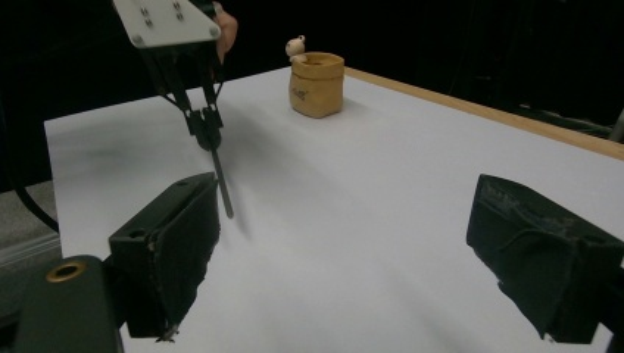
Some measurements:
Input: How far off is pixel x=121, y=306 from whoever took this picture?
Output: Estimated at 0.067m.
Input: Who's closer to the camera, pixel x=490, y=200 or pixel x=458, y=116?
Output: Closer: pixel x=490, y=200
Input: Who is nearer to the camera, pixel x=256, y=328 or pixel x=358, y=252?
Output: It's pixel x=256, y=328.
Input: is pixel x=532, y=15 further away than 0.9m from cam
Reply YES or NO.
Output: YES
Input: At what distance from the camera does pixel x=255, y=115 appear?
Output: Looks like 0.484m.
